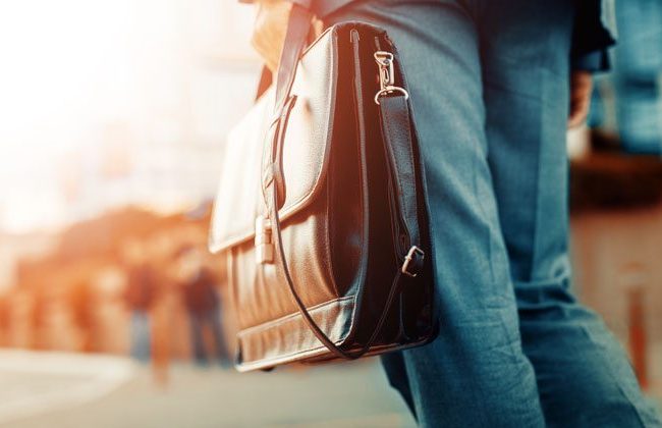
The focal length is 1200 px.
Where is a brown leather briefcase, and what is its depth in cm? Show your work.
Pixel: (326, 208)
Edge pixels: (320, 361), (338, 24)
Size in the image = sqrt((338 - 320)^2 + (361 - 24)^2) = 337 px
Real size: about 32.0 cm
Depth = focal length * real size / size in the image = 1200 * 32.0 / 337 = 113.9 cm
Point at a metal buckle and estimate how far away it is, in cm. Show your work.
Pixel: (387, 75)
Edge pixels: (382, 51), (390, 92)
Size in the image = sqrt((390 - 382)^2 + (92 - 51)^2) = 42 px
Real size: about 3.8 cm
Depth = focal length * real size / size in the image = 1200 * 3.8 / 42 = 108.6 cm
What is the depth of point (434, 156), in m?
1.166
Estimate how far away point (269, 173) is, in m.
1.209
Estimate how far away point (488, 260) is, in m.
1.174
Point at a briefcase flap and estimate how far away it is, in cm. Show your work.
Pixel: (294, 150)
Edge pixels: (217, 252), (335, 32)
Size in the image = sqrt((335 - 217)^2 + (252 - 32)^2) = 250 px
Real size: about 25.0 cm
Depth = focal length * real size / size in the image = 1200 * 25.0 / 250 = 120.0 cm
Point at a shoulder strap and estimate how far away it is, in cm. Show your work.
Pixel: (410, 219)
Edge pixels: (327, 348), (406, 103)
Size in the image = sqrt((406 - 327)^2 + (348 - 103)^2) = 257 px
Real size: about 23.4 cm
Depth = focal length * real size / size in the image = 1200 * 23.4 / 257 = 109.3 cm
